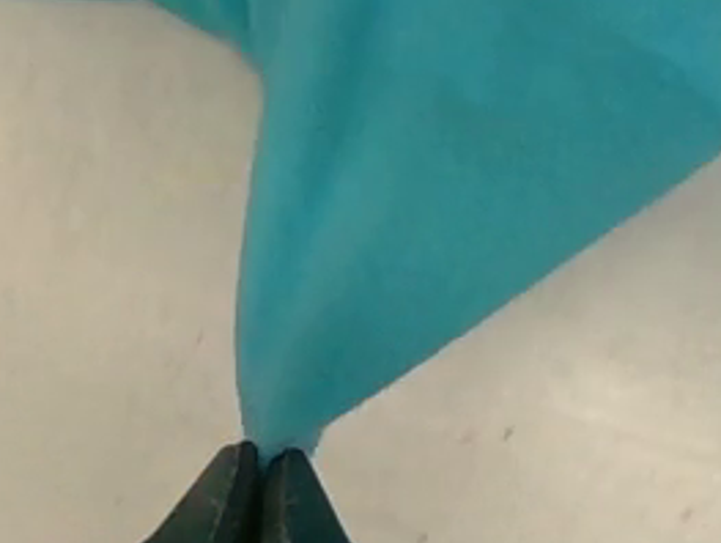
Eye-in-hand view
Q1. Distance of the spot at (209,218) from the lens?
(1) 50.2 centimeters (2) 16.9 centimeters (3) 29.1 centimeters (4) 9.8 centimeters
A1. (3) 29.1 centimeters

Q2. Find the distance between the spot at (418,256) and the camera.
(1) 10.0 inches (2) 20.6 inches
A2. (1) 10.0 inches

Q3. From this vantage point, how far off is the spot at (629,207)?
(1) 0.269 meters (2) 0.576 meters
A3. (1) 0.269 meters

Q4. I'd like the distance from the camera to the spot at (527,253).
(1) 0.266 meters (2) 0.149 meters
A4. (1) 0.266 meters

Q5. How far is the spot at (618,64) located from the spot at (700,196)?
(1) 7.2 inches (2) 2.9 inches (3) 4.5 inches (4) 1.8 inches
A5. (4) 1.8 inches

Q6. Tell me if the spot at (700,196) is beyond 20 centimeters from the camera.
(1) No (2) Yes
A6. (2) Yes

